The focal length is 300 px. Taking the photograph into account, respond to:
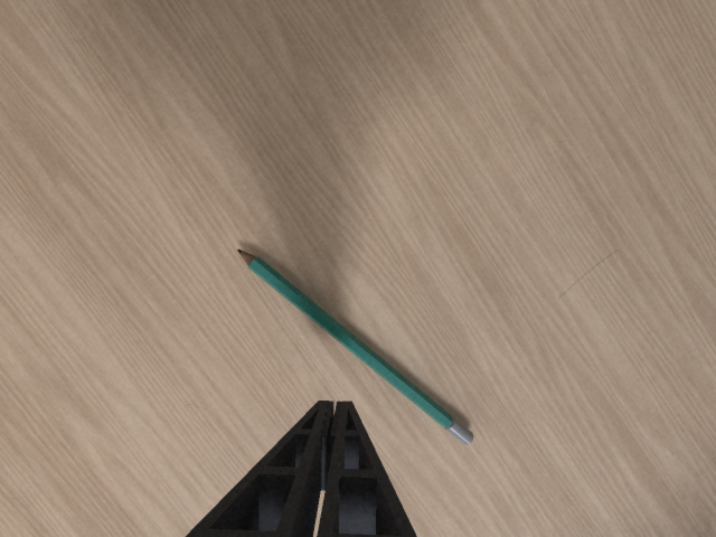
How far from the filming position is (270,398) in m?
0.151

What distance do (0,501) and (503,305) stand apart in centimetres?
26.3

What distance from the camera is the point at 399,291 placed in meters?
0.152

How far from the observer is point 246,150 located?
14.5 centimetres

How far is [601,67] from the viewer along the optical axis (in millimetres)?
152

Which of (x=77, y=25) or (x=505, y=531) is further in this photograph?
(x=505, y=531)

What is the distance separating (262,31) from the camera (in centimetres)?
14.3

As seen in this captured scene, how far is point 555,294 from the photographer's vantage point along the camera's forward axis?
0.156m

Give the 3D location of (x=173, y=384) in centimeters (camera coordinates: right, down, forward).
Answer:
(-8.9, 5.6, 14.8)

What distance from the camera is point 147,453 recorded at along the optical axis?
148 mm

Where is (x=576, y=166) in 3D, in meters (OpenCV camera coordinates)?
(0.111, -0.052, 0.154)

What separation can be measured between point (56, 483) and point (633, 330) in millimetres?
299

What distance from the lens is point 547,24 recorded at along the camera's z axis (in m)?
0.150

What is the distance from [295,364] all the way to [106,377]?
3.54 inches

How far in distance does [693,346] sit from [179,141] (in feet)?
0.925
